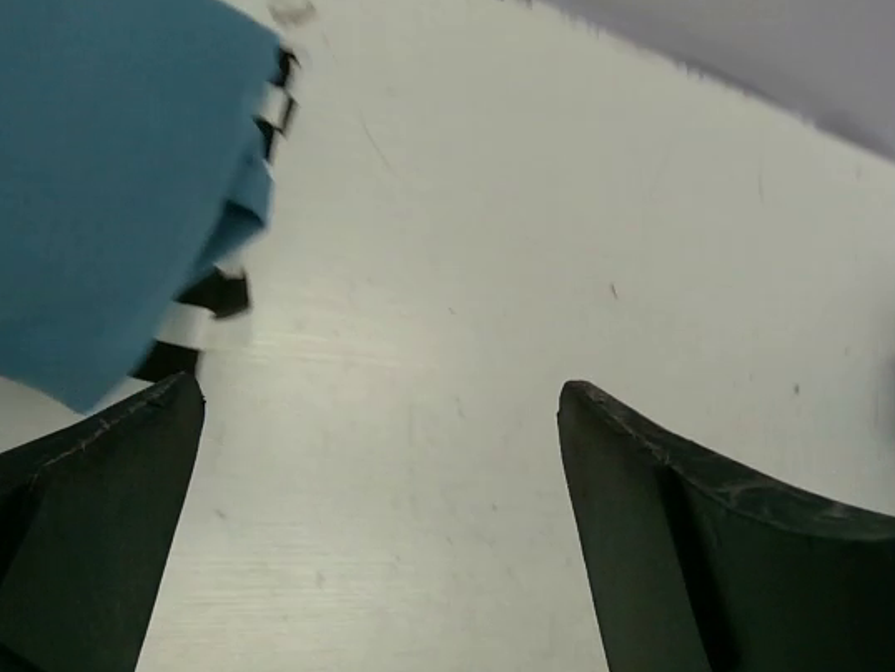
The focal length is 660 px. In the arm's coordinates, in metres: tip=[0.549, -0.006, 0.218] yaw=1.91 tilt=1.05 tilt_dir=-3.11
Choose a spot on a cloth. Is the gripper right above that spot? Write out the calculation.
Cloth: pixel (74, 172)
Where the gripper would land: (208, 384)
Error right in the image ≈ -0.066 m
Error up in the image ≈ 0.084 m
Image right, in the arm's axes = (cos(yaw), sin(yaw)) = (cos(1.91), sin(1.91)) = (-0.333, 0.943)
Image up, in the arm's axes = (-sin(yaw), cos(yaw)) = (-0.943, -0.333)
Move = error right × image right + error up × image up = -0.066 × (-0.333, 0.943) + 0.084 × (-0.943, -0.333) = (-0.057, -0.090) m
Goal = tip + move = (0.549, -0.006) + (-0.057, -0.090) = (0.492, -0.096) m
Distance to move = √((-0.057)² + (-0.090)²) = 0.107 m
Lined up (within 0.02 m)? 0.107 ≥ 0.02, so no
